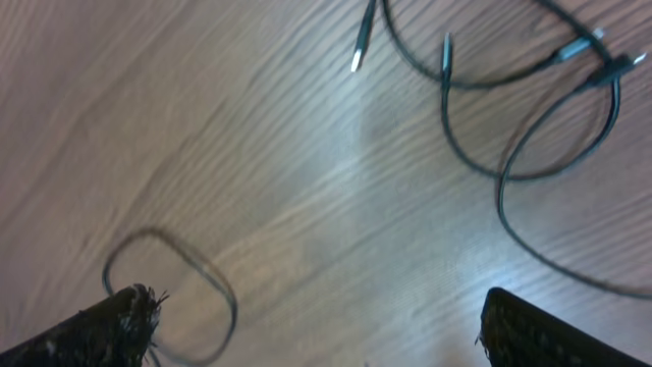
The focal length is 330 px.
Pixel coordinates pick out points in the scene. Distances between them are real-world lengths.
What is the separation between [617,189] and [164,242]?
1.473 feet

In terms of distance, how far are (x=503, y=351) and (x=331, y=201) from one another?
24.5 cm

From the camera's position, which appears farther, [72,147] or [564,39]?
[72,147]

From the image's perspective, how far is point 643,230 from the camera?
0.270 m

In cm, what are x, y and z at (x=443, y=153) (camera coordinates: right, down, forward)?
(10.6, -2.5, 29.0)

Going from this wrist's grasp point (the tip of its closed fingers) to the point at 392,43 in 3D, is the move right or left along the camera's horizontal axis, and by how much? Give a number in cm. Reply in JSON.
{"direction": "right", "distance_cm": 5.8}

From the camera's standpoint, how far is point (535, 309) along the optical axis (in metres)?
0.078

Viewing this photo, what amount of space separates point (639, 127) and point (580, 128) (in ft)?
0.128

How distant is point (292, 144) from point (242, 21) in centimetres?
11.9

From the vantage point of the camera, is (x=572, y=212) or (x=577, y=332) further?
(x=572, y=212)

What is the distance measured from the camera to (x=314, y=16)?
0.283 m

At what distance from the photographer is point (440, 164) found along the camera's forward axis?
0.293 m

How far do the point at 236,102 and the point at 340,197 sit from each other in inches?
5.37

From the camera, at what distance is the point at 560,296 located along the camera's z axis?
30.0 centimetres

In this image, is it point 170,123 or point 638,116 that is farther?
point 170,123

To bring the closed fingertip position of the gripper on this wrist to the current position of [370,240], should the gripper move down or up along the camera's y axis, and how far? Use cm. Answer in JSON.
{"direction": "down", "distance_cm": 2.3}

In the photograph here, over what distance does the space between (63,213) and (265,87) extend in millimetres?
320

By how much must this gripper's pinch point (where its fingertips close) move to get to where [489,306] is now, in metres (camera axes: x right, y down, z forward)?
(0.047, 0.000, -0.002)

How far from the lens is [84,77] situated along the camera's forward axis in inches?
13.89

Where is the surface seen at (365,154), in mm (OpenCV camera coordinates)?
(39, -25, 306)

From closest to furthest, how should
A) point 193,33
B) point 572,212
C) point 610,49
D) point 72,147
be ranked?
point 610,49
point 572,212
point 193,33
point 72,147

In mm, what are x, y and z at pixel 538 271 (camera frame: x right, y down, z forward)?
(197, 82, 299)

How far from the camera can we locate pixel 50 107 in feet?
1.225

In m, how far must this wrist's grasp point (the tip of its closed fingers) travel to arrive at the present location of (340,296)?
0.274

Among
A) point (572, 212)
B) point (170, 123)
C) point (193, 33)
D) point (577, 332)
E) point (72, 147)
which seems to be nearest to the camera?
point (577, 332)

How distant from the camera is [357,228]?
0.328 meters

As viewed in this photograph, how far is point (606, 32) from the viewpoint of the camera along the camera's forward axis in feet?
0.788
